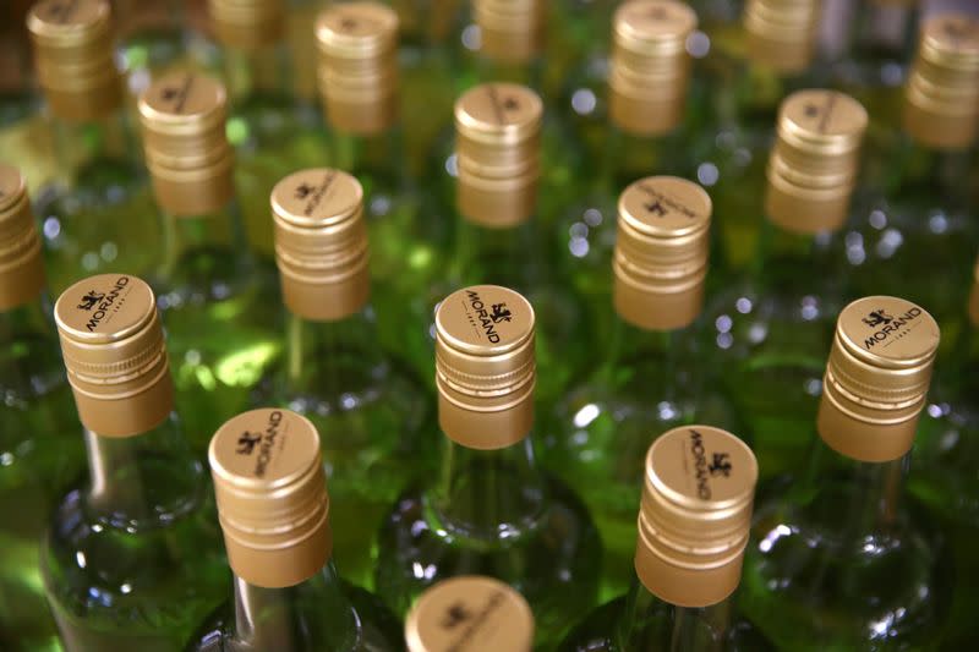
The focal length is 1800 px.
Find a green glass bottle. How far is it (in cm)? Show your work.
Position in the image: (641, 363)
Edge pixels: (605, 595), (682, 180)
Size in the image = √((682 − 605)² + (595 − 180)²) = 422 px
Physical size ≈ 14.1 cm
Depth = focal length × physical size ÷ size in the image = 1800 × 14.1 ÷ 422 = 60.1 cm
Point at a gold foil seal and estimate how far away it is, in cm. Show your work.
Position in the image: (695, 515)
Edge pixels: (683, 606), (706, 426)
Size in the image = √((706 − 683)² + (606 − 426)²) = 181 px
Physical size ≈ 4.9 cm
Depth = focal length × physical size ÷ size in the image = 1800 × 4.9 ÷ 181 = 48.7 cm
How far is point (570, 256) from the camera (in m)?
0.685
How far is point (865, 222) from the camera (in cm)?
67.9
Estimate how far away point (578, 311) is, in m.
0.660
